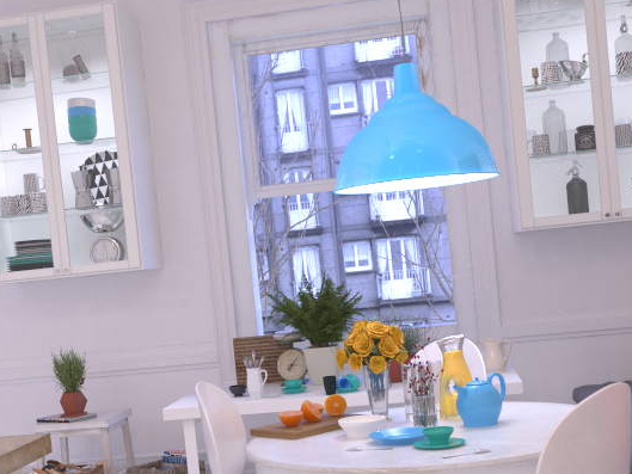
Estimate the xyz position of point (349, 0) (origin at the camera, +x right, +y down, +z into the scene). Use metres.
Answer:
(0.16, -1.18, 5.46)

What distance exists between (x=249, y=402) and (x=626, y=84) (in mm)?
2220

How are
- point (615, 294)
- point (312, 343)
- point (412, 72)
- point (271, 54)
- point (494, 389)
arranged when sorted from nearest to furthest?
1. point (494, 389)
2. point (412, 72)
3. point (312, 343)
4. point (615, 294)
5. point (271, 54)

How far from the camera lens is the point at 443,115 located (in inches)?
139

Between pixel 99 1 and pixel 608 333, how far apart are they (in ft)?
10.2

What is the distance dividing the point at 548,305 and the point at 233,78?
1982mm

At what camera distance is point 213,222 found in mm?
5505

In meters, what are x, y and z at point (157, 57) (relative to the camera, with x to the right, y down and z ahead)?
(-0.83, -0.93, 5.56)

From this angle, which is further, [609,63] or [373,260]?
[373,260]

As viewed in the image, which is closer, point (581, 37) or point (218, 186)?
point (581, 37)

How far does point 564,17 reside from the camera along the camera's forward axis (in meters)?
4.95

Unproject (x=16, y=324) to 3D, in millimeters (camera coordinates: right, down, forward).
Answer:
(-1619, 468, 5620)

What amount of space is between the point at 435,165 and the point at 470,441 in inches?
35.3

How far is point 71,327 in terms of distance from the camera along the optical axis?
5.59 meters

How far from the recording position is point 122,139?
5.16 meters

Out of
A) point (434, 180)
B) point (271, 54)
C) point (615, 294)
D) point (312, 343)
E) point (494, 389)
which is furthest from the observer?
point (271, 54)

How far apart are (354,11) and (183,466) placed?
2.44 meters

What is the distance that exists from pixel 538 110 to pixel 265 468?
256 cm

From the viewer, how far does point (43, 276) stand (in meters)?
5.19

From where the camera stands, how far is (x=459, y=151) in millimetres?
3435

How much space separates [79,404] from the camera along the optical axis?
5.07 metres

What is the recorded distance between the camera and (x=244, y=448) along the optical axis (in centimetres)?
342

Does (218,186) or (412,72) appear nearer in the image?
(412,72)
